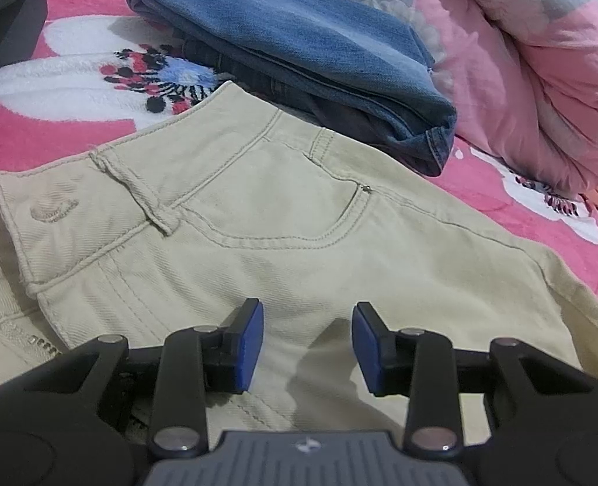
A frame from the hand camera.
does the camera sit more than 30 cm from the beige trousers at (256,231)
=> nope
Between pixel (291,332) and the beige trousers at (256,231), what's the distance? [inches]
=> 2.1 in
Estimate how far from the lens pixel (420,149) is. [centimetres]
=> 29.8 cm
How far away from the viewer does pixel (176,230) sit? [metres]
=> 0.166 m
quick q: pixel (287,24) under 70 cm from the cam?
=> yep
